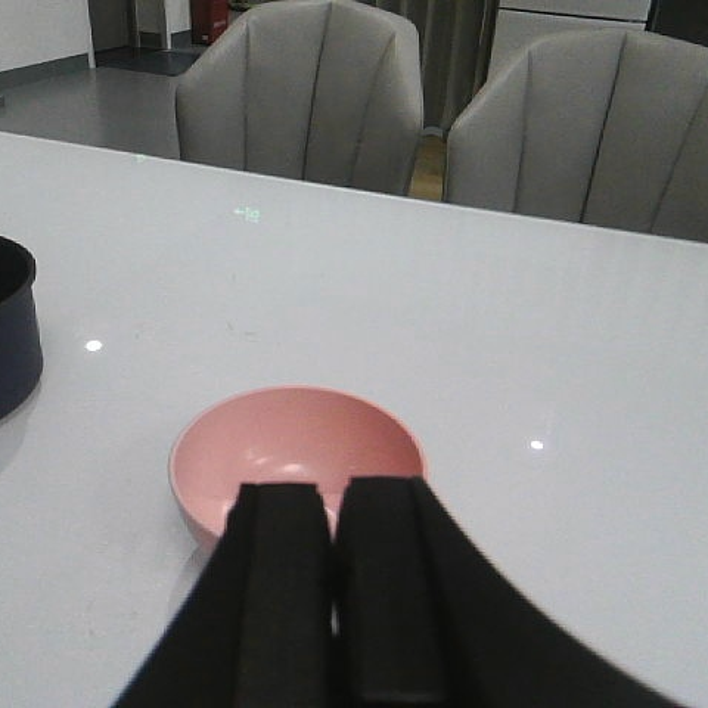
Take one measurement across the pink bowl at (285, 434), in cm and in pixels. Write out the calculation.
Real span ≈ 13.6 cm
Edges: (170, 480), (414, 436)
Apparent span = √((414 - 170)² + (480 - 436)²) = 248 px
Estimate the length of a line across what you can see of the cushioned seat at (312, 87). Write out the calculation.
Real span ≈ 43.5 cm
Edges: (190, 69), (421, 104)
Apparent span = √((421 - 190)² + (104 - 69)²) = 234 px
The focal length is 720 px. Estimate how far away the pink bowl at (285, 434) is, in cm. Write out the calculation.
Depth = focal length · real span / apparent span = 720 · 13.6 / 248 = 39.5 cm
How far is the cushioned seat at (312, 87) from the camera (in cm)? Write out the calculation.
Depth = focal length · real span / apparent span = 720 · 43.5 / 234 = 133.8 cm
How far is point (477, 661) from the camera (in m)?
0.072
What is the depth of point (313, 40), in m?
1.379
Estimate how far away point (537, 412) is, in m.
0.530
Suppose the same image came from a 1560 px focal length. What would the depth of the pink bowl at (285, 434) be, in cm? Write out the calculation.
Depth = focal length · real span / apparent span = 1560 · 13.6 / 248 = 85.5 cm
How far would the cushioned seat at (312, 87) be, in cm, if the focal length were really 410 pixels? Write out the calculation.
Depth = focal length · real span / apparent span = 410 · 43.5 / 234 = 76.2 cm
